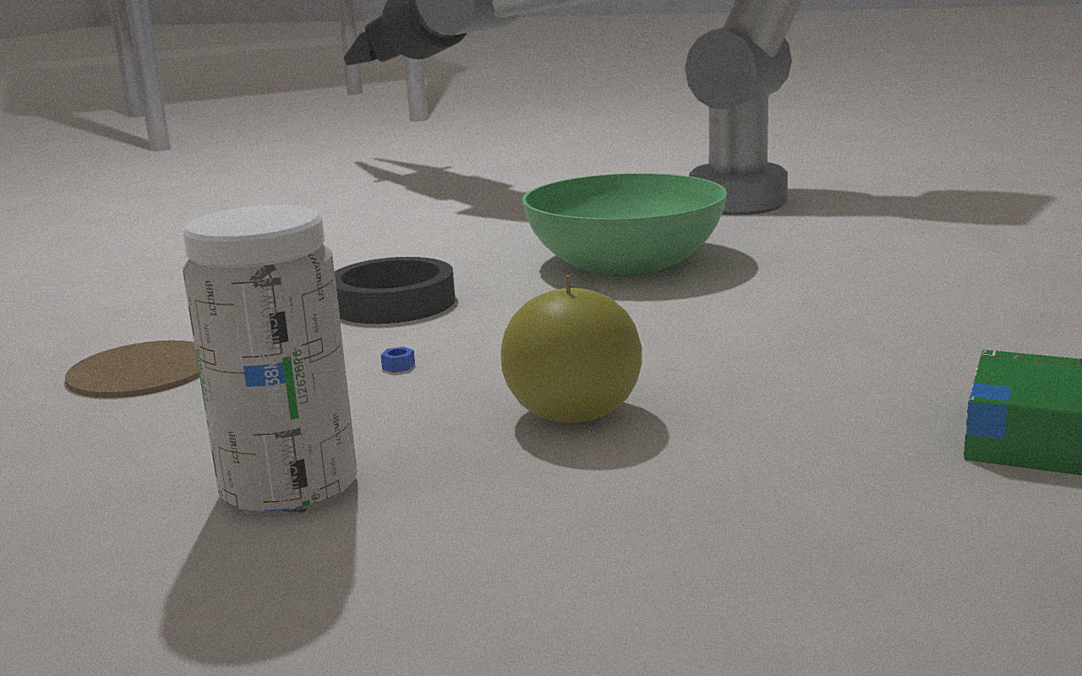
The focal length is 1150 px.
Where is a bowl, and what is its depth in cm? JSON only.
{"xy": [625, 236], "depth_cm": 87.4}
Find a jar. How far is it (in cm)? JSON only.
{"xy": [270, 357], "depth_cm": 53.9}
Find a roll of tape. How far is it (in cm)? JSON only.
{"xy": [397, 298], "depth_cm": 84.2}
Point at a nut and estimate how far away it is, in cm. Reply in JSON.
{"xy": [397, 359], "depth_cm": 75.0}
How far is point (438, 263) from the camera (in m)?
0.906
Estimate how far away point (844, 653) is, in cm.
44.4
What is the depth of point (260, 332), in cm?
53.5
